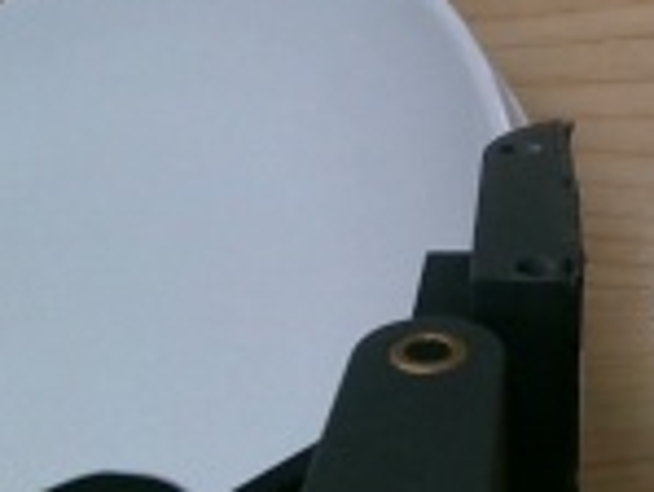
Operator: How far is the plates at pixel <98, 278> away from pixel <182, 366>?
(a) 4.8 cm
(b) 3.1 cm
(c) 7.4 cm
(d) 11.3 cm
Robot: (b) 3.1 cm
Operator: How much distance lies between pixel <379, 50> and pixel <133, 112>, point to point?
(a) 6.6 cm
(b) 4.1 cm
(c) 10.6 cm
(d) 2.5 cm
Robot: (a) 6.6 cm
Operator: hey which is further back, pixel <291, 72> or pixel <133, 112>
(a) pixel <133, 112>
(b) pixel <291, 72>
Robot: (a) pixel <133, 112>
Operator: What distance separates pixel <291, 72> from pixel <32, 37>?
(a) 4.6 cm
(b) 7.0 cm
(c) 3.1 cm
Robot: (b) 7.0 cm
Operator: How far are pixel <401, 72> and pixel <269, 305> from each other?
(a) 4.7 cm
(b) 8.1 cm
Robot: (a) 4.7 cm
